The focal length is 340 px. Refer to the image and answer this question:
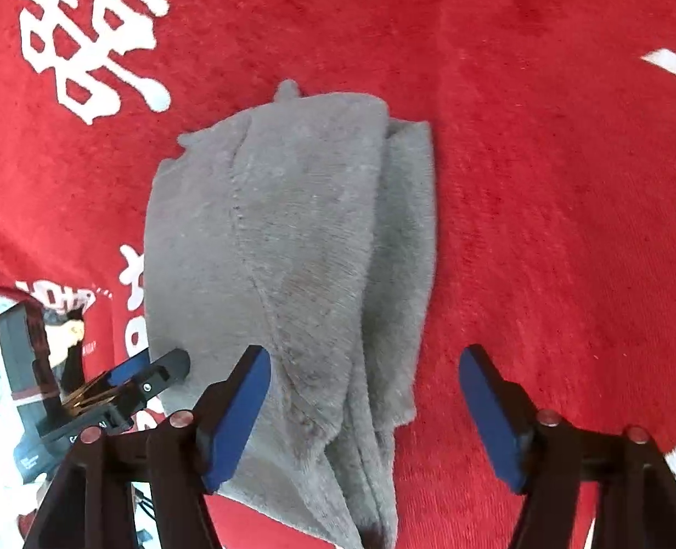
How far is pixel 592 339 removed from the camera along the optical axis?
11.7 centimetres

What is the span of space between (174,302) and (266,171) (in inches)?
4.25

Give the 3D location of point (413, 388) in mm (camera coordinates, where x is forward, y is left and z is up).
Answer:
(152, -35, -55)

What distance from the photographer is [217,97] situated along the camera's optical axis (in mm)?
202

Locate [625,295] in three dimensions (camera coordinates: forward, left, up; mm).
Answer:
(107, -124, -10)

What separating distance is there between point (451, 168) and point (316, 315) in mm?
95

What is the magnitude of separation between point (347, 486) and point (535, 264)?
0.130m

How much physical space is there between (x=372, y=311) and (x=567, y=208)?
10.3 centimetres

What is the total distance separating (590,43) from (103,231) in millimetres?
514

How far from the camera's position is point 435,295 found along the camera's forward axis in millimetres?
152

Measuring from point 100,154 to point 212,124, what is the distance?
5.03 inches

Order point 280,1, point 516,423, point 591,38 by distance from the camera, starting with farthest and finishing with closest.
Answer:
point 280,1, point 591,38, point 516,423

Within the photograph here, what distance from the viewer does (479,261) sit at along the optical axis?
5.73 inches

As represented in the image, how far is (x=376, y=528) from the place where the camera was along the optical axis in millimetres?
127

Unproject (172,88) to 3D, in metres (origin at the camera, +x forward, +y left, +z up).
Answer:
(0.191, 0.120, 0.129)

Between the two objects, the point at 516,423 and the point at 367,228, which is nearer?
the point at 516,423

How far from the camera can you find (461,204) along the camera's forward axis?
0.149 m

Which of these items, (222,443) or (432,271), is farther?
(432,271)

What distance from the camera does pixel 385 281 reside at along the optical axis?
15.1 centimetres

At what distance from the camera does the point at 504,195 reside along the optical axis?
141 mm

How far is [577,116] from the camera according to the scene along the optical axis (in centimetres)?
11.7

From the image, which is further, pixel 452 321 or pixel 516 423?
pixel 452 321

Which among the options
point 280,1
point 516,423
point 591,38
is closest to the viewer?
point 516,423
